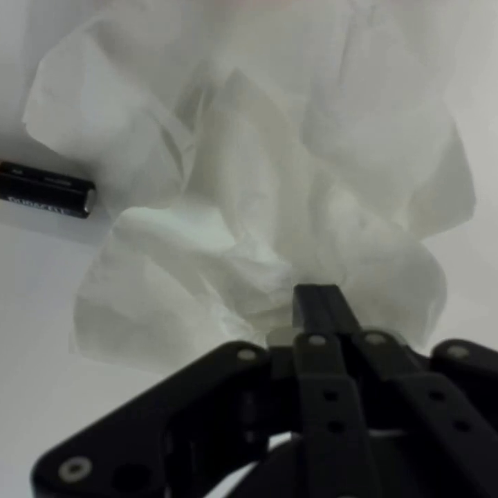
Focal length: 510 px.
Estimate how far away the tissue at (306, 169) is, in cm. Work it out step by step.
True span ≈ 12.1 cm
Endpoints: (102, 190), (465, 153)
Span in the image = √((465 - 102)² + (190 - 153)²) = 365 px
Distance = focal length · true span / span in the image = 510 · 12.1 / 365 = 16.9 cm
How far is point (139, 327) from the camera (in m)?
0.184
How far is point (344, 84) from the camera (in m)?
0.151
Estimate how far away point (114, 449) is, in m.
0.090
